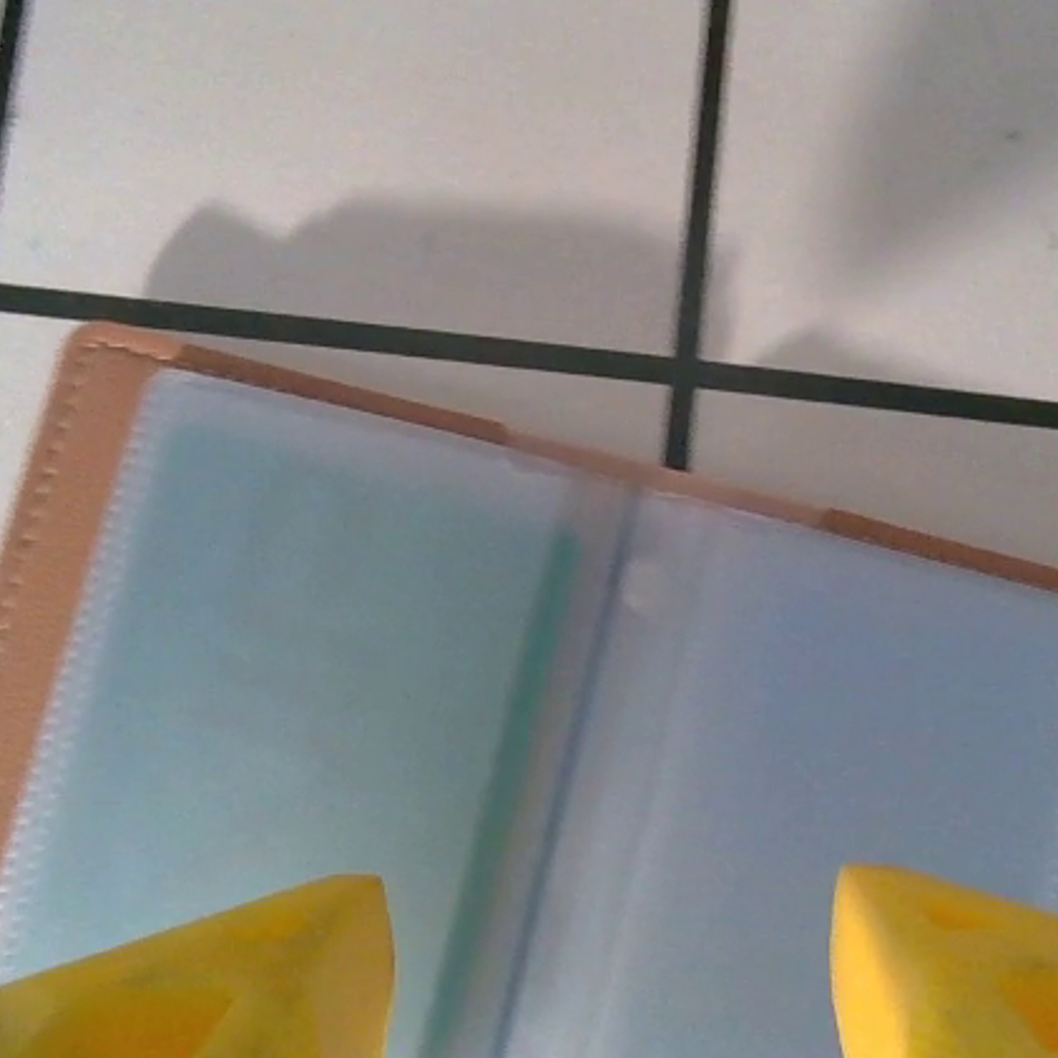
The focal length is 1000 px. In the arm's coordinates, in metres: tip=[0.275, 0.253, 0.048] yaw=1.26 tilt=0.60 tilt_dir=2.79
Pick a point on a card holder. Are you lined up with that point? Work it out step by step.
Card holder: at (564, 702)
Going straight down, the gripper lands at: (601, 872)
Offset right in the picture ≈ -0.004 m
Offset up in the picture ≈ 0.022 m
Picture right, in the arm's axes = (cos(yaw), sin(yaw)) = (cos(1.26), sin(1.26)) = (0.306, 0.952)
Picture up, in the arm's axes = (-sin(yaw), cos(yaw)) = (-0.952, 0.306)
Move = offset right · picture right + offset up · picture up = -0.004 · (0.306, 0.952) + 0.022 · (-0.952, 0.306) = (-0.022, 0.003) m
Target = tip + move = (0.275, 0.253) + (-0.022, 0.003) = (0.253, 0.256) m
Distance to move = √((-0.022)² + 0.003²) = 0.022 m
Lined up (within 0.02 m)? 0.022 ≥ 0.02, so no
